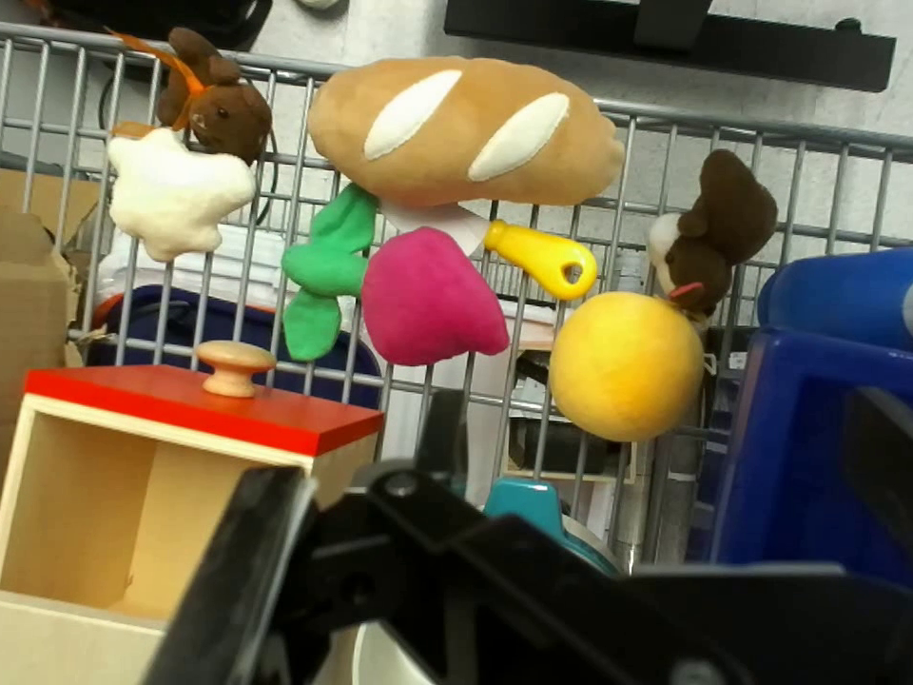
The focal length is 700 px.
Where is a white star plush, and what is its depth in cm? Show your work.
Position in the image: (181, 186)
Endpoints: (146, 252), (189, 150)
Apparent size = sqrt((189 - 146)^2 + (252 - 150)^2) = 111 px
Physical size ≈ 5.2 cm
Distance from the camera = focal length * physical size / apparent size = 700 * 5.2 / 111 = 32.8 cm
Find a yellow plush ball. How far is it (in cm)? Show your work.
Position in the image: (625, 374)
Endpoints: (552, 349), (699, 385)
Apparent size = sqrt((699 - 552)^2 + (385 - 349)^2) = 151 px
Physical size ≈ 6.4 cm
Distance from the camera = focal length * physical size / apparent size = 700 * 6.4 / 151 = 29.7 cm
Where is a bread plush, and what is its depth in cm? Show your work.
Position in the image: (443, 129)
Endpoints: (309, 132), (613, 130)
Apparent size = sqrt((613 - 309)^2 + (132 - 130)^2) = 304 px
Physical size ≈ 13.5 cm
Distance from the camera = focal length * physical size / apparent size = 700 * 13.5 / 304 = 31.1 cm
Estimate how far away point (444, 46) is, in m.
1.06
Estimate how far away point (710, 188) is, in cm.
29.7
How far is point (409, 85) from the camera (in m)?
0.29
